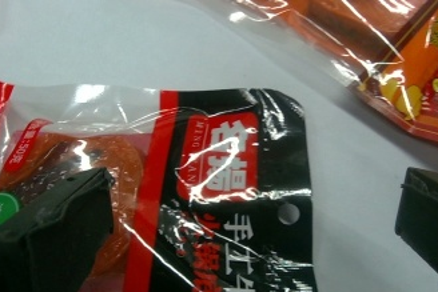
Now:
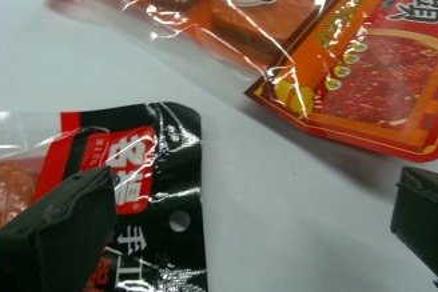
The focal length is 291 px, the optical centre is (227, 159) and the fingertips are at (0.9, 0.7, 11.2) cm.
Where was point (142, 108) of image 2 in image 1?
[241, 93]
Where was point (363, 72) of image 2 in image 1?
out of view
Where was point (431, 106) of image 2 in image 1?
out of view
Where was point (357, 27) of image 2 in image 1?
out of view
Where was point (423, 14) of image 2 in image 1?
out of view
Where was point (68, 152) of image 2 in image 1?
[172, 132]
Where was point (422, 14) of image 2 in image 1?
out of view
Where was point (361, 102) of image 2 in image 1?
out of view
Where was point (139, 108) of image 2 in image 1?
[239, 93]
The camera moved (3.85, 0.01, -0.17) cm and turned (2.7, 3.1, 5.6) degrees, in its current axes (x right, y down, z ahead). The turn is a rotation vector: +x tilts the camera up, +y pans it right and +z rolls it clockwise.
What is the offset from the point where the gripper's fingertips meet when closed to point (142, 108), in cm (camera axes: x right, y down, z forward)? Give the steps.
In image 1: (241, 93)
Lens distortion: small
With the camera's turn undone = (241, 93) rotated by (-2.7, -3.1, -5.6) degrees = (219, 107)
Disparity in x = 219 - 142 = 77 px
Pixels from centre = 219 - 227 = -8 px
Depth = (focal length * move right - pixels from centre * move ahead) / disparity = (291 * 3.85 - (-8) * (-0.17)) / 77 = (1120.35 - 1.36) / 77 = 1118.99 / 77 = 14.5 cm
Right of the camera = (x - centre x) * depth / focal length = (142 - 227) * 14.5 / 291 = -4.2 cm
Down from the camera = (y - centre y) * depth / focal length = (108 - 159) * 14.5 / 291 = -2.5 cm
From the fingertips = (right, down, depth) - fingertips = (-4.2, -2.5, 14.5) - (0.9, 0.7, 11.2) = (-5.1, -3.2, 3.3) cm
Between the fingers? no
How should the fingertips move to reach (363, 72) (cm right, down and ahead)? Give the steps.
In image 1: out of view, so can't triangulate
Depth: about 14.9 cm
Right of the camera = (x - centre x) * depth / focal length = (363 - 227) * 14.9 / 291 = 7.0 cm
Down from the camera = (y - centre y) * depth / focal length = (72 - 159) * 14.9 / 291 = -4.5 cm
From the fingertips = (right, down, depth) - fingertips = (7.0, -4.5, 14.9) - (0.9, 0.7, 11.2) = (6.1, -5.2, 3.7) cm
Between the fingers? no
